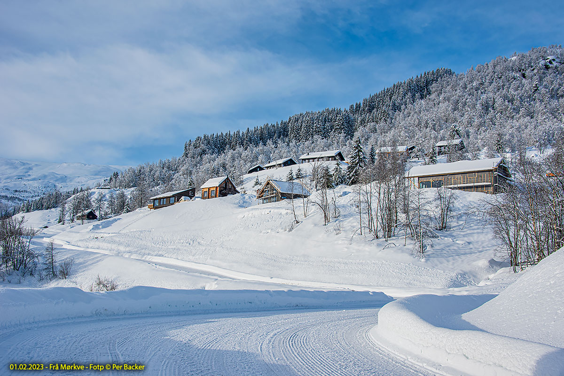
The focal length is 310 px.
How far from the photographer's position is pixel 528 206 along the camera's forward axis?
2259cm

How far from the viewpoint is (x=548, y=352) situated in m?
3.37

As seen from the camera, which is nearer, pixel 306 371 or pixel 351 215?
pixel 306 371

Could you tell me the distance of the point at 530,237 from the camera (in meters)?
21.7

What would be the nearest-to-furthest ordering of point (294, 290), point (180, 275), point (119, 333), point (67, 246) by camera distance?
1. point (119, 333)
2. point (294, 290)
3. point (180, 275)
4. point (67, 246)

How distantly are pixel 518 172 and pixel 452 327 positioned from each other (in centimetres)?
2623

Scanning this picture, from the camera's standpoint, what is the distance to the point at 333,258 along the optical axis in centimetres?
3123

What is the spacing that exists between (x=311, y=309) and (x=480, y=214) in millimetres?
32726

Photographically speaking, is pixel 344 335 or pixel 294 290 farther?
pixel 294 290

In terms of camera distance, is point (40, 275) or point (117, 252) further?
point (117, 252)

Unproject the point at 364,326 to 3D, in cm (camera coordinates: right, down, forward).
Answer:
(222, 371, 822)

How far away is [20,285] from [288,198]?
39019 millimetres

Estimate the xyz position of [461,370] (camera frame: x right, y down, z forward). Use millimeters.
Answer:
(2527, 2567, 4320)

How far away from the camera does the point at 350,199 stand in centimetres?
4441

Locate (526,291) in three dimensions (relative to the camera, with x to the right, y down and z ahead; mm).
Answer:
(4203, 1784, 5277)

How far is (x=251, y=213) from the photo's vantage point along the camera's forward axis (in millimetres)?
46875

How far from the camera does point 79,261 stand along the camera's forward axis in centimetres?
3709

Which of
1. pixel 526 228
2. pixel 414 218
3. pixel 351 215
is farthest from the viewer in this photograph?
pixel 351 215

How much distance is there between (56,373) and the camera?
421cm

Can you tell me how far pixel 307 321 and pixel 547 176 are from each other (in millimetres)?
21958

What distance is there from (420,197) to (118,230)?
53177 millimetres

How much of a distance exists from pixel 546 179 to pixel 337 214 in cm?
2338

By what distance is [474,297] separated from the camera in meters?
9.33
